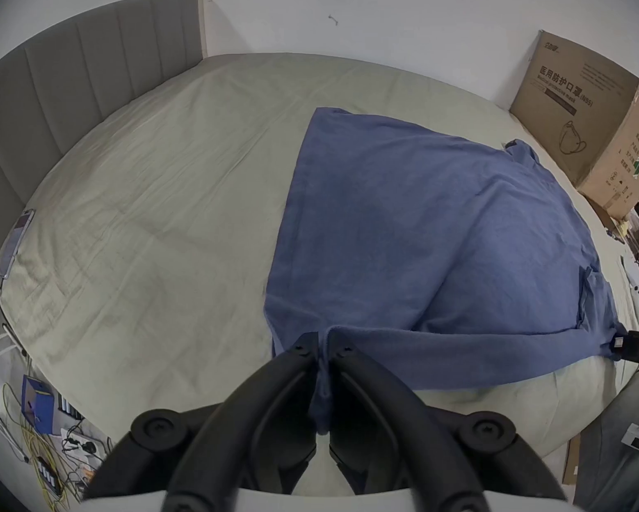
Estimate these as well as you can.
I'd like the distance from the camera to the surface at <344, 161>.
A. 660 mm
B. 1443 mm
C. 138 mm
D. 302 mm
D
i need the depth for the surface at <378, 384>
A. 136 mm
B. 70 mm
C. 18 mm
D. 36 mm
B
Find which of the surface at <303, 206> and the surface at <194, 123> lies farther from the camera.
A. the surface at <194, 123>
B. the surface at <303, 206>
A
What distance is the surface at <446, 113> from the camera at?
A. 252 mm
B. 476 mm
B
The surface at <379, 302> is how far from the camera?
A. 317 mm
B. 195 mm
B
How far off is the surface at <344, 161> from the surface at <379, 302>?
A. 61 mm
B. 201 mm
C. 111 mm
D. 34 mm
B
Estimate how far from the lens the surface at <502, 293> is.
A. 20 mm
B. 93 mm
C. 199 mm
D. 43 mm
C
